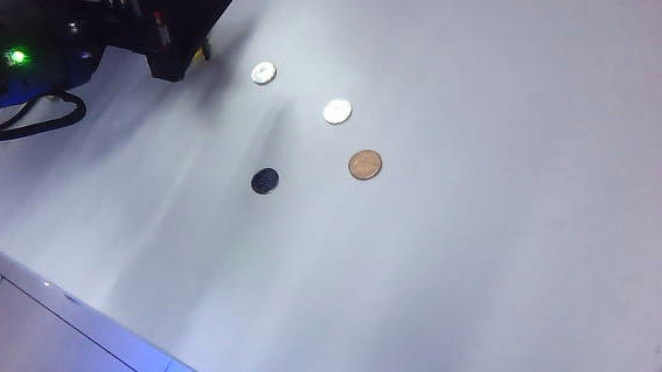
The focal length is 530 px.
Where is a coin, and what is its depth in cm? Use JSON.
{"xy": [364, 163], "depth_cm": 32.0}
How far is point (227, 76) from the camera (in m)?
0.395
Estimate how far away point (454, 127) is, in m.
0.311
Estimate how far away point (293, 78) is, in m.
0.371
